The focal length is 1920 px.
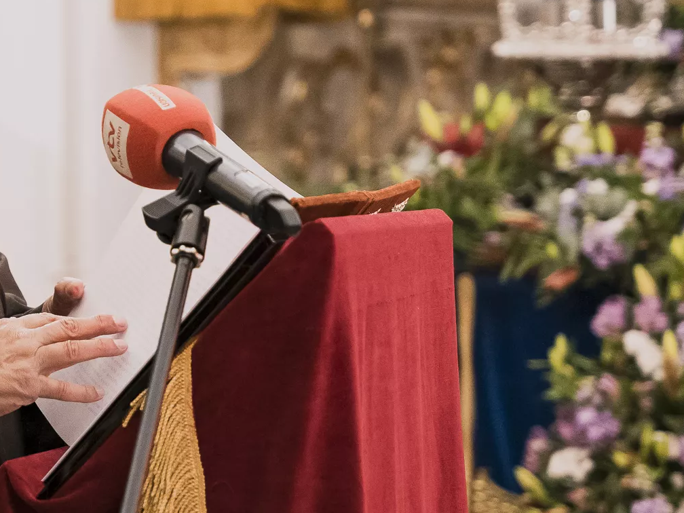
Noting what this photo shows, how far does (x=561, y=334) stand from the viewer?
13.5 ft

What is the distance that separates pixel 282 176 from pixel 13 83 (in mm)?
937

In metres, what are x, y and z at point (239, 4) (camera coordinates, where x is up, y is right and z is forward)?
(0.74, -0.30, 5.62)

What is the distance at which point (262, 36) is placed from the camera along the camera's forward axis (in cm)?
571

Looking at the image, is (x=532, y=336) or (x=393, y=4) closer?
(x=532, y=336)

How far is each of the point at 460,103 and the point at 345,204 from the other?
3.65m

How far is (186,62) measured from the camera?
5.83m

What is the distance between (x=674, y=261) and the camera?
3.85m

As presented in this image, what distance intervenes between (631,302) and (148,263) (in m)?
2.07

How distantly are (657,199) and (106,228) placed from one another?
251cm

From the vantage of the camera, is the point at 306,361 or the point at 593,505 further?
the point at 593,505

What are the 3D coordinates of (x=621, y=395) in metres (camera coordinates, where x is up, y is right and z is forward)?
(-0.27, 0.53, 3.80)

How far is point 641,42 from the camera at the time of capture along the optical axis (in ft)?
14.8

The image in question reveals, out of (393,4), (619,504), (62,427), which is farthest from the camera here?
(393,4)

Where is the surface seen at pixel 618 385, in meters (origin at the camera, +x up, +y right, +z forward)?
(-0.25, 0.53, 3.80)

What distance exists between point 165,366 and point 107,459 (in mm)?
263

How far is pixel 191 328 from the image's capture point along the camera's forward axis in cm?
191

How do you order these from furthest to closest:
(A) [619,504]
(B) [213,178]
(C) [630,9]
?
(C) [630,9], (A) [619,504], (B) [213,178]

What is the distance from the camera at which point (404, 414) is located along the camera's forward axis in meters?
2.04

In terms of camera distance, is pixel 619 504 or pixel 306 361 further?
pixel 619 504

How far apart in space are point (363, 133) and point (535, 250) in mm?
1831

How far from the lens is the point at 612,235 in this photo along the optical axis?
3900 mm

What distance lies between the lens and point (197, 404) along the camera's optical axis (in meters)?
1.90
